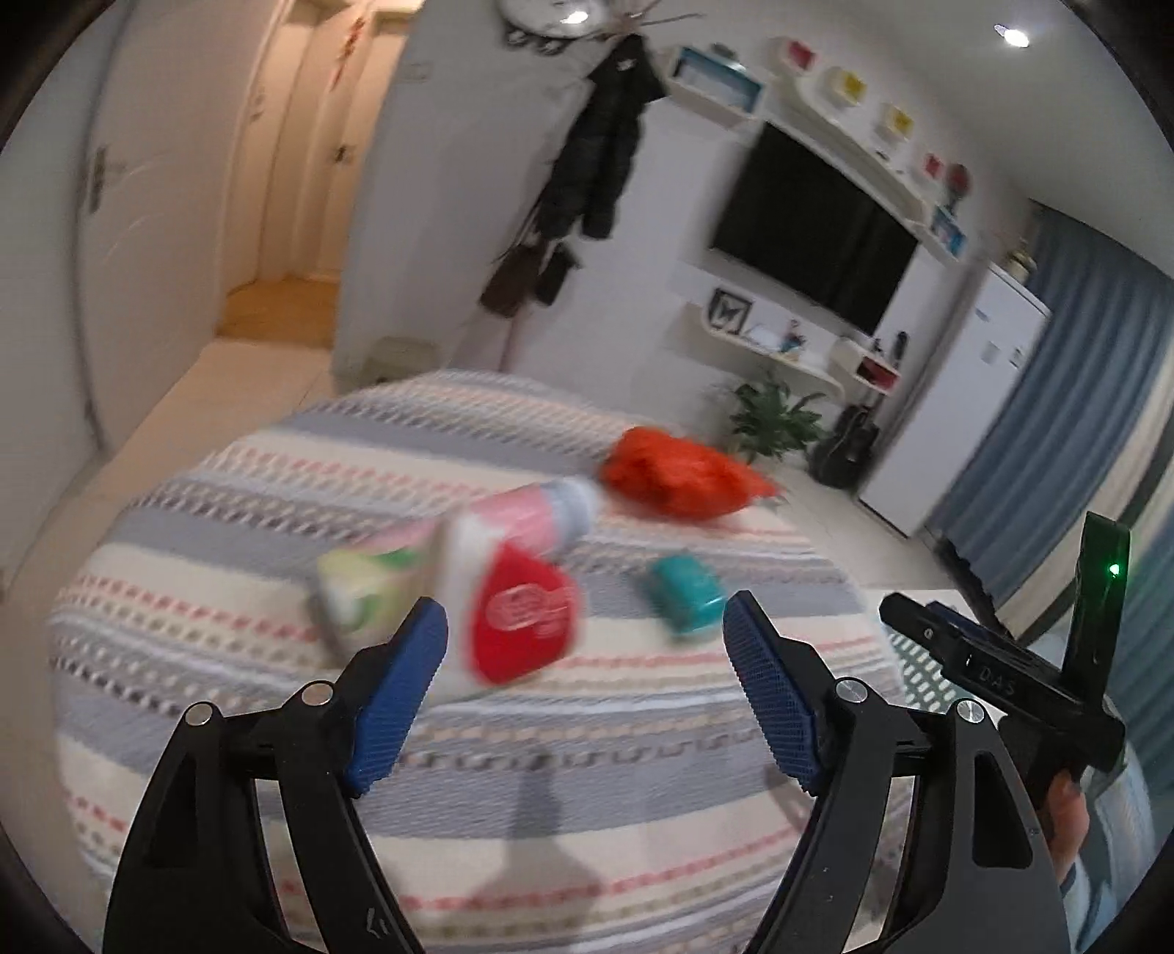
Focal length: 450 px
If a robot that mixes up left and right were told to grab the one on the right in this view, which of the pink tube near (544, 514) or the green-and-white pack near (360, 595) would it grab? The green-and-white pack.
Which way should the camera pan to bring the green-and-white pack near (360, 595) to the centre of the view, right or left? Left.
